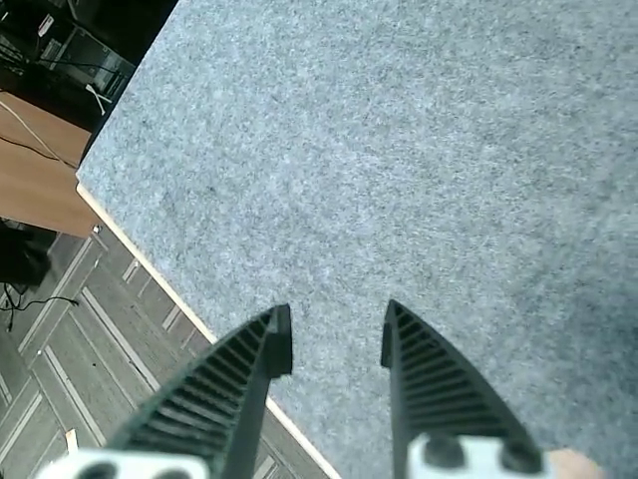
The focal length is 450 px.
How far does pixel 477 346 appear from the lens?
0.23 m

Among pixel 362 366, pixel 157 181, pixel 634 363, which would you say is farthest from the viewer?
pixel 157 181

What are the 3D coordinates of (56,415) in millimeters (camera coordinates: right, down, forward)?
(-816, 548, 1411)

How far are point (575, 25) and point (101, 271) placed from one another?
149.5 cm

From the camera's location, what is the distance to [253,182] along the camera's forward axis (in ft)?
1.06

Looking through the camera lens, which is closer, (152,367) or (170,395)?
(170,395)

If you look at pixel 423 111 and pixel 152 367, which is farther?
pixel 152 367

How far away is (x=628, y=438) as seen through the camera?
193 millimetres

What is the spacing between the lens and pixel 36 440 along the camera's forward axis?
1430 millimetres

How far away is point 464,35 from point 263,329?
9.20 inches

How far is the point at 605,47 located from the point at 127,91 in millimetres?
376

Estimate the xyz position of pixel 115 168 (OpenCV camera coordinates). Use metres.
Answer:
(-0.179, -0.064, 0.400)

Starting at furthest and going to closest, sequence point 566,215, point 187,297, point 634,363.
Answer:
point 187,297
point 566,215
point 634,363

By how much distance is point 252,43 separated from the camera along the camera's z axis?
0.35 m

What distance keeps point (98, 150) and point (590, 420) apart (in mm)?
423

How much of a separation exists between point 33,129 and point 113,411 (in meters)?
0.83

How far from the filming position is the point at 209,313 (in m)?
0.32

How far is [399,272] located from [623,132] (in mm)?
131

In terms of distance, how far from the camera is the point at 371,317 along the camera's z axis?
26.1cm

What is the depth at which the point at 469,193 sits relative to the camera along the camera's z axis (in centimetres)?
25.0

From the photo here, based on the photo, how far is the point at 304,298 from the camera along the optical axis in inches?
11.19

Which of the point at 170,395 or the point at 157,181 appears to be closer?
the point at 170,395

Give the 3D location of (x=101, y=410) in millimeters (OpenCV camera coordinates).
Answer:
(-632, 498, 1323)
